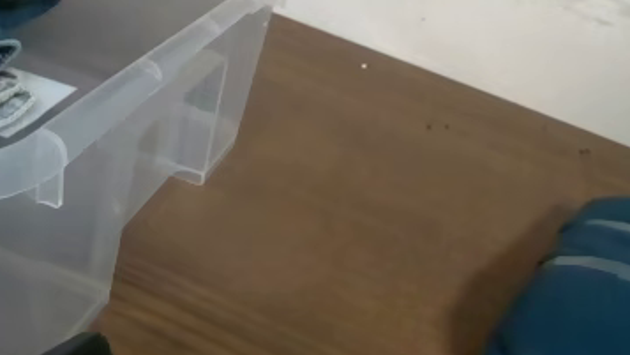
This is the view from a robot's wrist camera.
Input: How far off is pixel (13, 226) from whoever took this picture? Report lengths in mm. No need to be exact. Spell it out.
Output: Two hundred millimetres
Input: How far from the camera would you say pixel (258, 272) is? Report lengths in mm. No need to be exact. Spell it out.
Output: Three hundred thirty-three millimetres
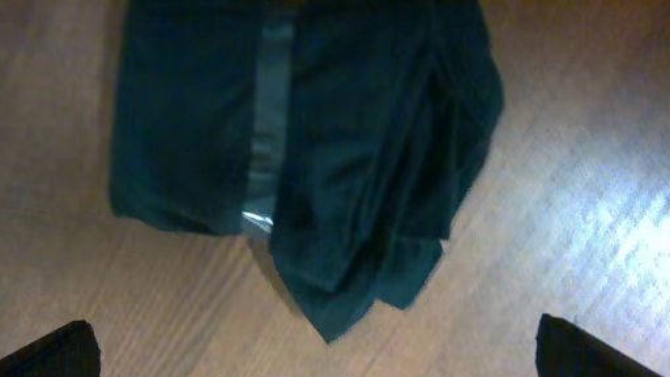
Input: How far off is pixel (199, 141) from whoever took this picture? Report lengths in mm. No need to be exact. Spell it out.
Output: One hundred seventy-one millimetres
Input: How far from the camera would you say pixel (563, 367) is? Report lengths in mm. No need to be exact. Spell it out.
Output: Eighty-one millimetres
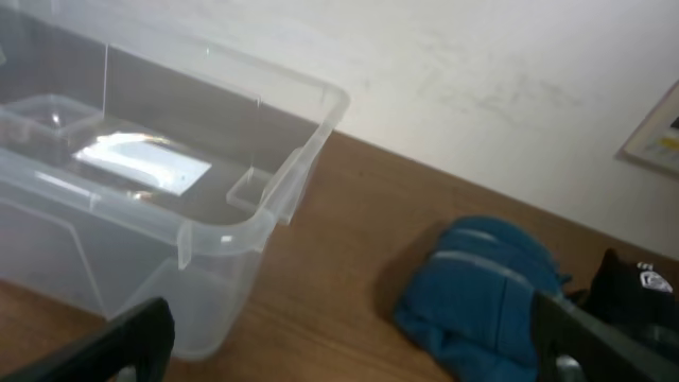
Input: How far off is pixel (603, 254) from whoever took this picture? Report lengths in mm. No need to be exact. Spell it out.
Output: Five hundred forty-four millimetres
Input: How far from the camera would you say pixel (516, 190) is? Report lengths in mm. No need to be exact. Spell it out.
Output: Six hundred seventeen millimetres
